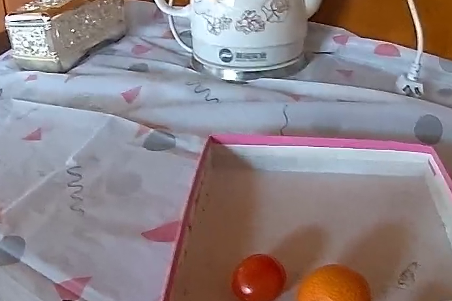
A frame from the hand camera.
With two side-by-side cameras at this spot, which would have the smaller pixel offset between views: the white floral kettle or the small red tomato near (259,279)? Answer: the white floral kettle
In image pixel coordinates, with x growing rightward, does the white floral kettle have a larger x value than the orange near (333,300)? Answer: no
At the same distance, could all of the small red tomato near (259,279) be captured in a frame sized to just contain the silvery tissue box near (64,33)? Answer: yes
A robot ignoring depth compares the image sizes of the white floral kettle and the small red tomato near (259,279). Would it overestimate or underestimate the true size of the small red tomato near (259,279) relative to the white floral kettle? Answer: overestimate
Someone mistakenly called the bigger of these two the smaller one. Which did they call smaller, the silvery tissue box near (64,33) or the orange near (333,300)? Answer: the silvery tissue box
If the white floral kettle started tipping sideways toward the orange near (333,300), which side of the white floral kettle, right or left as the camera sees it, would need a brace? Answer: right
